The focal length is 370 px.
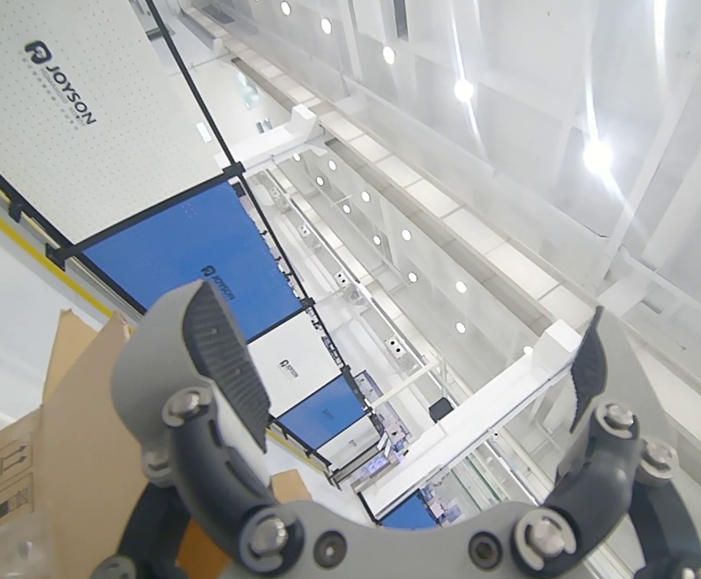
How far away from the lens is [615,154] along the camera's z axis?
4118 millimetres

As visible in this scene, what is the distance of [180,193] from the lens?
2.431 metres

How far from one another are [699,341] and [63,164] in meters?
6.667

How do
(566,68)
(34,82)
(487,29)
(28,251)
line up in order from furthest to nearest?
(487,29)
(566,68)
(28,251)
(34,82)

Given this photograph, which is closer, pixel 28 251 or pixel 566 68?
pixel 28 251

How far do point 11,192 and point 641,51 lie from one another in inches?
208.61

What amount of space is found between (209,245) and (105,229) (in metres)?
0.599

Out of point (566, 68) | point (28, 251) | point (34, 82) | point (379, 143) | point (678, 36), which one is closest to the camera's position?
point (34, 82)

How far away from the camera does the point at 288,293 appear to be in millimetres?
3385

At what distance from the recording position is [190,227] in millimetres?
2600

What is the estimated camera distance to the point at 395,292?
29.791ft

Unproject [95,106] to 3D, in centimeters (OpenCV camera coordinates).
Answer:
(-127.2, -91.2, 196.8)

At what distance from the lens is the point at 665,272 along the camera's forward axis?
4.188 meters

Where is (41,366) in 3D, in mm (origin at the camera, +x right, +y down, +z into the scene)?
(-1295, 322, 1682)

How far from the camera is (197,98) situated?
216.1cm

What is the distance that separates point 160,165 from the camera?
228.1 centimetres

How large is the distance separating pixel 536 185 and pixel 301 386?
4.567 metres

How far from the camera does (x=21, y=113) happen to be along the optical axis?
1866mm

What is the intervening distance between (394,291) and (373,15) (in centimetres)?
563.1

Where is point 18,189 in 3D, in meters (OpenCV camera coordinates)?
(-1.712, -0.513, 2.066)

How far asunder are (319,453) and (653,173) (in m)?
5.722

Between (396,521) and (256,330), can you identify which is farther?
(396,521)

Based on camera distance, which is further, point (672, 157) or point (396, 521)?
point (396, 521)
